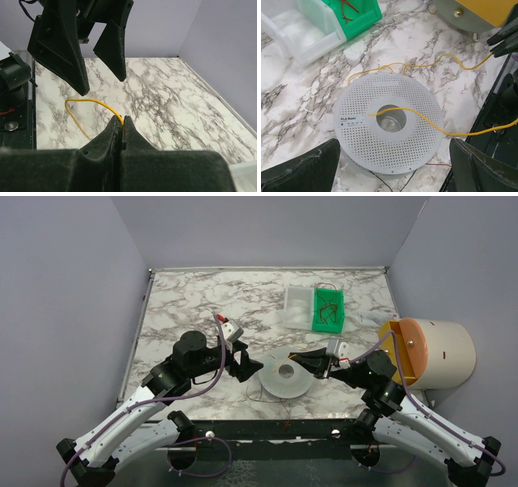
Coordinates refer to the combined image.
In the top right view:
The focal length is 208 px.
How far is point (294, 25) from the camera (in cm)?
48.7
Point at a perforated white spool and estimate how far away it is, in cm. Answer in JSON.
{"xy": [387, 144], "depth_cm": 35.2}
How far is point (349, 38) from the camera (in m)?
0.479
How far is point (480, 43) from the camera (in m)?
0.616
